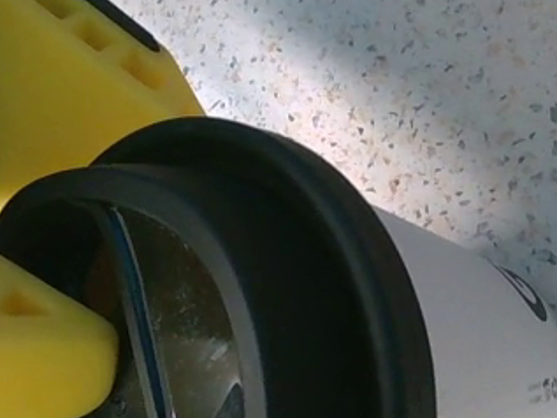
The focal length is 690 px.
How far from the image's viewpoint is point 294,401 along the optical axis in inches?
2.94

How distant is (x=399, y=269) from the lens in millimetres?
89

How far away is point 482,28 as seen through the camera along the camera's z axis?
20.2 centimetres

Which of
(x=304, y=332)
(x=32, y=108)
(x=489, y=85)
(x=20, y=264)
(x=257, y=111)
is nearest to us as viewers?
(x=304, y=332)

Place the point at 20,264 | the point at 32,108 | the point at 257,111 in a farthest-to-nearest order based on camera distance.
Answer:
the point at 257,111
the point at 32,108
the point at 20,264

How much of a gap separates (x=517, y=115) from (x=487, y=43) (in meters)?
0.02

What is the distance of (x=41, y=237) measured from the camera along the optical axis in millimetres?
105

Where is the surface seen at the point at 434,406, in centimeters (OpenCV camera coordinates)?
(1.9, 2.4, 8.2)

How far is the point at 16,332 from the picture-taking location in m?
0.09

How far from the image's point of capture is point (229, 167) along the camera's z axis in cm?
9.9

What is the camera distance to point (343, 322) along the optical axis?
0.272ft

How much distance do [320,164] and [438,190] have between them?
0.382 ft

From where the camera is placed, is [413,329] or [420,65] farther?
[420,65]

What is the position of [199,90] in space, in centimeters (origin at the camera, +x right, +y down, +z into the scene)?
(-3.1, -4.6, 28.1)

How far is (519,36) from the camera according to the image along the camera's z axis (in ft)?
0.64

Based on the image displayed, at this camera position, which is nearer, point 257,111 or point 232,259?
point 232,259

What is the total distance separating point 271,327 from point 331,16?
0.18 m

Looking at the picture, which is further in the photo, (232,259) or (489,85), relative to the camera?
(489,85)

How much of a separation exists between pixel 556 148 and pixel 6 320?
147mm

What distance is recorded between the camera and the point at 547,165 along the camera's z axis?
18.3cm

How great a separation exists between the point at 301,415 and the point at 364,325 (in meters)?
0.01

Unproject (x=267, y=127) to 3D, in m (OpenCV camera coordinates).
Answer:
(-0.003, -0.029, 0.253)

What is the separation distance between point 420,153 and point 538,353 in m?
0.08
